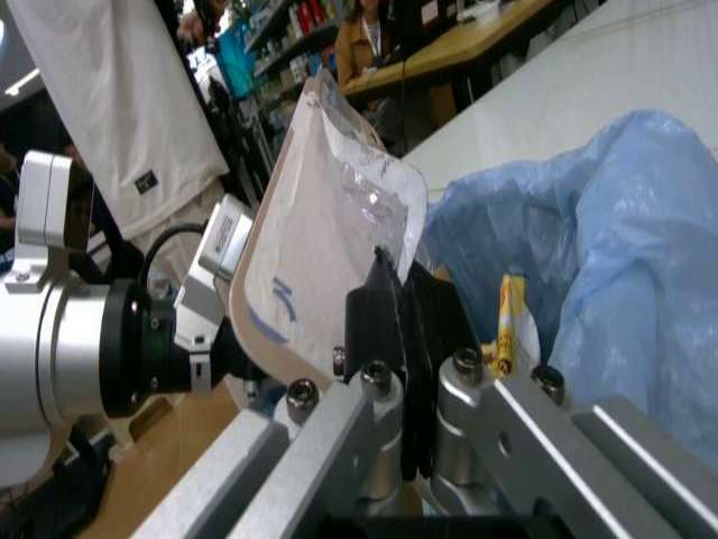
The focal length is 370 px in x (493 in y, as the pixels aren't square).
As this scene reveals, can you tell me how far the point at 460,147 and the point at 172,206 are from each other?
0.723 m

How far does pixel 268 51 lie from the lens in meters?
3.530

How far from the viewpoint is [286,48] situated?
2982 millimetres

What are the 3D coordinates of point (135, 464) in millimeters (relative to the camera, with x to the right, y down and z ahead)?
(-1153, 753, 1859)

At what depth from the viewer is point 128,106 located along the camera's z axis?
2.735ft

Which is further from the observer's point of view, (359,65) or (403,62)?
(359,65)

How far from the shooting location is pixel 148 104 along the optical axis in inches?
33.33

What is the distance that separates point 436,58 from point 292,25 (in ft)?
6.148

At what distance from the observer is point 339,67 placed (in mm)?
2046

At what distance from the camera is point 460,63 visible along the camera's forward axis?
1.179m

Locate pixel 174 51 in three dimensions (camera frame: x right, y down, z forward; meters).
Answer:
(-0.443, -0.401, 0.871)

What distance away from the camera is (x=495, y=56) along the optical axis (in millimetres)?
1148

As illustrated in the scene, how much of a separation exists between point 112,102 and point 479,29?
114.1 cm

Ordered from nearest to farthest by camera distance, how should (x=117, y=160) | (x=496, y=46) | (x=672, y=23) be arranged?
(x=672, y=23)
(x=117, y=160)
(x=496, y=46)

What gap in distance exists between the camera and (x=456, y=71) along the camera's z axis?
1223 millimetres

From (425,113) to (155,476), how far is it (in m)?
1.826

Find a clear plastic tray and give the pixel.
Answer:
(327, 258)

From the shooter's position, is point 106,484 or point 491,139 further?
point 106,484
